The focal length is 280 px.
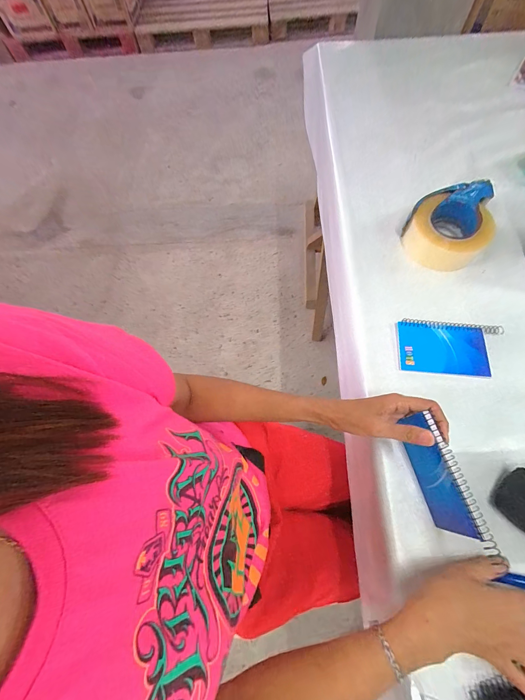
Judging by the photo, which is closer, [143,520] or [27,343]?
[27,343]

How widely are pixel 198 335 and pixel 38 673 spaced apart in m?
1.207

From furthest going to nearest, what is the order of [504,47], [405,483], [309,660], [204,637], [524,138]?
1. [504,47]
2. [524,138]
3. [405,483]
4. [309,660]
5. [204,637]

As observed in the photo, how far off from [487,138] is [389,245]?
365mm

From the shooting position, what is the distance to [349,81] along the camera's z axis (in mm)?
716

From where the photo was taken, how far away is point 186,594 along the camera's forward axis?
0.738 ft

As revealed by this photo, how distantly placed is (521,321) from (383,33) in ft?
2.937

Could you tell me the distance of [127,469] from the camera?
19.8 centimetres

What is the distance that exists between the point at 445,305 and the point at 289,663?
0.502 meters

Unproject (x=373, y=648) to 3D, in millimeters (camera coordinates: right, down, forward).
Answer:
(108, 288, 271)

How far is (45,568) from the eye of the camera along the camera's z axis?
0.145 m

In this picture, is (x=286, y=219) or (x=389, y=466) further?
(x=286, y=219)

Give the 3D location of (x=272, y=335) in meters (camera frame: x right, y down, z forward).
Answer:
(0.047, -0.071, 1.306)

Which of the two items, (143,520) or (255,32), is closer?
(143,520)

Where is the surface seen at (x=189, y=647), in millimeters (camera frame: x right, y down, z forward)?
(-53, 217, 207)

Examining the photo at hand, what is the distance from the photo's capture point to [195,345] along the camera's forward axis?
1287 millimetres

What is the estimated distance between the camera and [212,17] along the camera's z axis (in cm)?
142.8

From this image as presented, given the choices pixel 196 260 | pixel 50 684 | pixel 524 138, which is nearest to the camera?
pixel 50 684

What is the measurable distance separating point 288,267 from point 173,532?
1.268 meters

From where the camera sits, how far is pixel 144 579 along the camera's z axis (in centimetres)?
19.5

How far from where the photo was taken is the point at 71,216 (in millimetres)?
1463

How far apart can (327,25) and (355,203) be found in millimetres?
1940

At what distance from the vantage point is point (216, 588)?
25.1 centimetres
